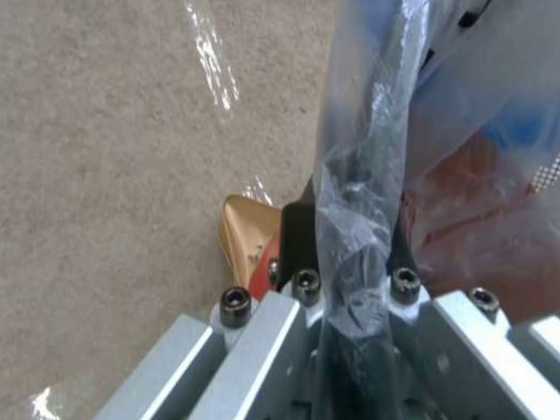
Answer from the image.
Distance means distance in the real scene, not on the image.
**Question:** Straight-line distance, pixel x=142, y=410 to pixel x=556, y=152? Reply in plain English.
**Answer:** About 19.7 centimeters, straight-line.

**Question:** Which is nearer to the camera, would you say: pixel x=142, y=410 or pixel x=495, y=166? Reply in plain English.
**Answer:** Pixel x=142, y=410 is in front.

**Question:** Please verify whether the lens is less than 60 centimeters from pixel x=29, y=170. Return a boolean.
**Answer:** True

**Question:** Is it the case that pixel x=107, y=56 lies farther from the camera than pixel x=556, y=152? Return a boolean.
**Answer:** True

